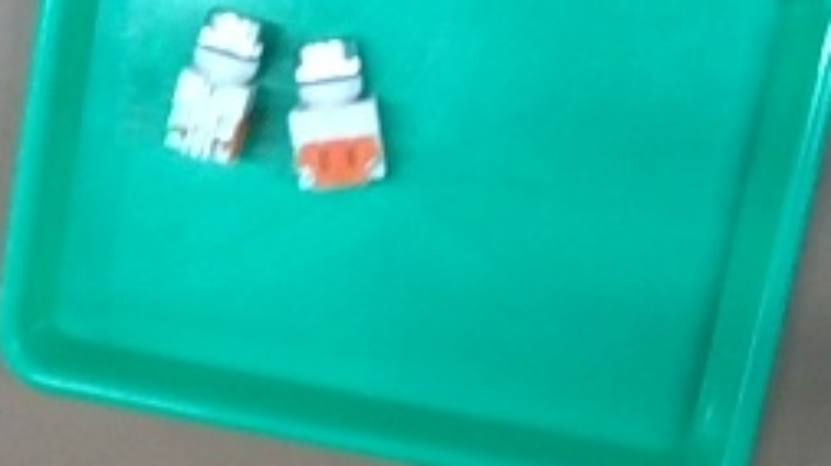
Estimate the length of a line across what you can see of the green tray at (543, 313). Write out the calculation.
Actual span: about 33.5 cm
Opposite edges: (27, 105), (801, 236)
Span in the image = sqrt((801 - 27)^2 + (236 - 105)^2) = 785 px
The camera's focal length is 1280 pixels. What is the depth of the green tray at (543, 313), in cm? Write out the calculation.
Depth = focal length * actual span / span in the image = 1280 * 33.5 / 785 = 54.6 cm
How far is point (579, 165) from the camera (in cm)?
56.1
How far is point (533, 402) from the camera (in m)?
0.58
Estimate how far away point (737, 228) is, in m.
0.56
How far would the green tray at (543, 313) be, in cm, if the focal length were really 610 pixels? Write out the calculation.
Depth = focal length * actual span / span in the image = 610 * 33.5 / 785 = 26.0 cm
